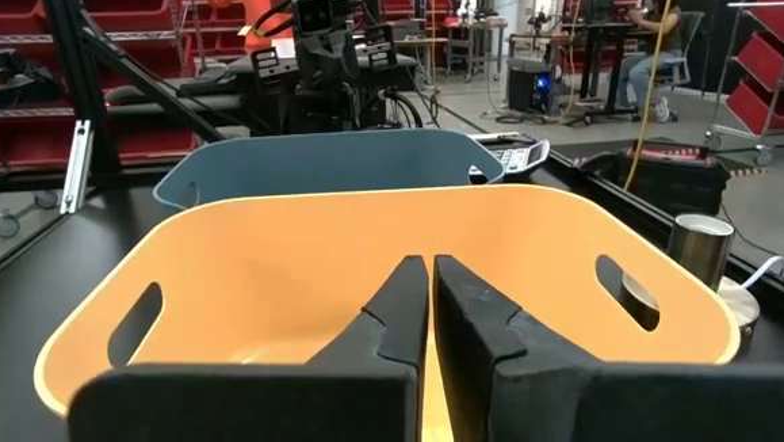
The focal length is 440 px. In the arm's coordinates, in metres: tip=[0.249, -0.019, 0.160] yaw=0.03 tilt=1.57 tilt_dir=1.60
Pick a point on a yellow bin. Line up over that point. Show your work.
Yellow bin: at (303, 251)
Spot straight below the gripper: below the picture
Error right in the picture ~ -0.067 m
Error up in the picture ~ 0.191 m
Picture right, in the arm's axes = (cos(yaw), sin(yaw)) = (cos(0.03), sin(0.03)) = (1.000, 0.030)
Picture up, in the arm's axes = (-sin(yaw), cos(yaw)) = (-0.030, 1.000)
Move = error right * picture right + error up * picture up = -0.067 * (1.000, 0.030) + 0.191 * (-0.030, 1.000) = (-0.073, 0.189) m
Goal = tip + move = (0.249, -0.019) + (-0.073, 0.189) = (0.176, 0.170) m
Length of the move = sqrt((-0.073)**2 + 0.189**2) = 0.203 m
Already lined up (within 0.02 m)? 0.203 >= 0.02, so no
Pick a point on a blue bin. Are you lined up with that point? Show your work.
Blue bin: at (424, 157)
Spot straight below the gripper: below the picture
Error right in the picture ~ 0.040 m
Error up in the picture ~ 0.392 m
Picture right, in the arm's axes = (cos(yaw), sin(yaw)) = (cos(0.03), sin(0.03)) = (1.000, 0.030)
Picture up, in the arm's axes = (-sin(yaw), cos(yaw)) = (-0.030, 1.000)
Move = error right * picture right + error up * picture up = 0.040 * (1.000, 0.030) + 0.392 * (-0.030, 1.000) = (0.028, 0.393) m
Goal = tip + move = (0.249, -0.019) + (0.028, 0.393) = (0.277, 0.374) m
Length of the move = sqrt(0.028**2 + 0.393**2) = 0.394 m
Lined up (within 0.02 m)? 0.394 >= 0.02, so no
